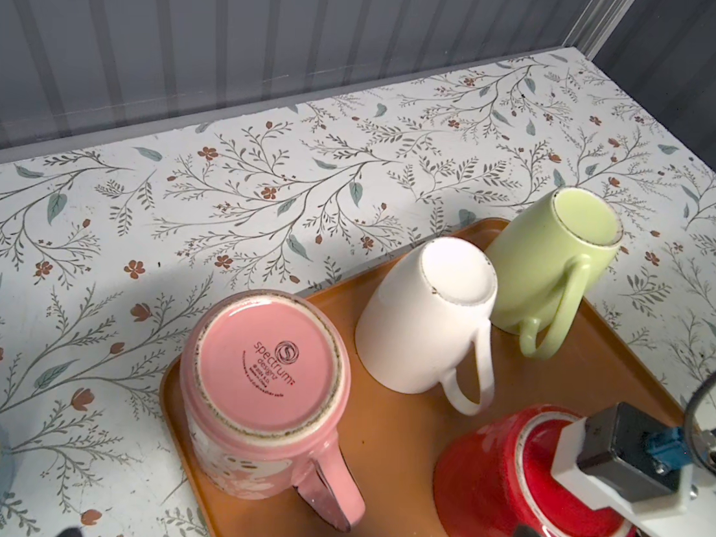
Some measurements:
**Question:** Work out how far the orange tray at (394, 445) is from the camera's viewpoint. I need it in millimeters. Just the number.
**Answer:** 323

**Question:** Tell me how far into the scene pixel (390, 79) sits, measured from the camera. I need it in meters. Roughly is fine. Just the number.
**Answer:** 0.58

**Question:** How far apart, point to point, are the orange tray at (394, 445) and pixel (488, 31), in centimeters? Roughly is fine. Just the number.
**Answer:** 56

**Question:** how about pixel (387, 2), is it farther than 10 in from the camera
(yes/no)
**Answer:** Yes

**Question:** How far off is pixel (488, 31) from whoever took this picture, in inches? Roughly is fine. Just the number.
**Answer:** 26

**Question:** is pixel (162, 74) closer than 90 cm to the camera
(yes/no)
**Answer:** Yes

